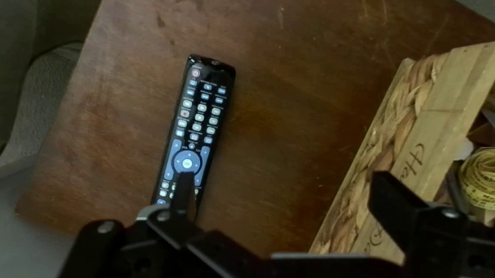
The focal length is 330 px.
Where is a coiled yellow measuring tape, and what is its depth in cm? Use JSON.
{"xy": [485, 176], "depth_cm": 32.7}
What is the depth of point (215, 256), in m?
0.088
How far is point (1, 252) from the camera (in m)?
0.318
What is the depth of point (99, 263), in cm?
9.1
